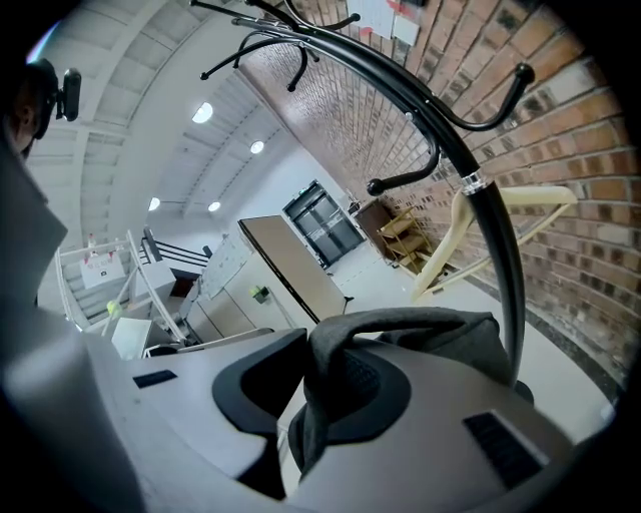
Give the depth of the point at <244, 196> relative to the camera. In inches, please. Roughly 203 inches
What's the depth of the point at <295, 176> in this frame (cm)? Roughly 481 centimeters
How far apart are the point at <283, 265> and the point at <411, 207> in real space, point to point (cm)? Roughly 139 centimeters
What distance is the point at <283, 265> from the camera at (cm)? Roughly 165 centimeters
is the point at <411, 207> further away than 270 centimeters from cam No
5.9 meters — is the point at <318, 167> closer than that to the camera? Yes
